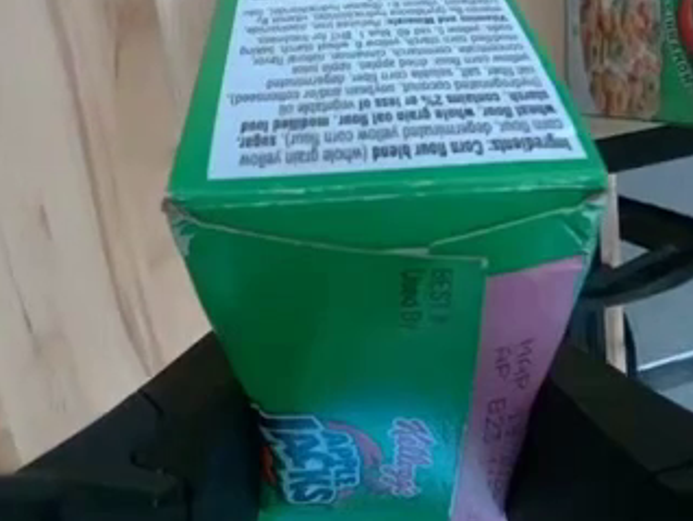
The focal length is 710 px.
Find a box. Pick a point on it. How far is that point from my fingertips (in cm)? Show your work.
Where the fingertips would meet: at (371, 336), depth ≈ 10.9 cm
Box: at (388, 179), depth ≈ 6.2 cm
Ahead = object depth - fingertip depth = 6.2 - 10.9 = -4.7 cm
Right of the fingertips ≈ -0.3 cm
Down from the fingertips ≈ -2.2 cm
Total distance = √(ahead² + right² + down²) = √((-4.7)² + (-0.3)² + (-2.2)²) = 5.2 cm
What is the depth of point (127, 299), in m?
0.367
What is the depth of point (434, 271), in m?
0.066
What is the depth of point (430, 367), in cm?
7.4
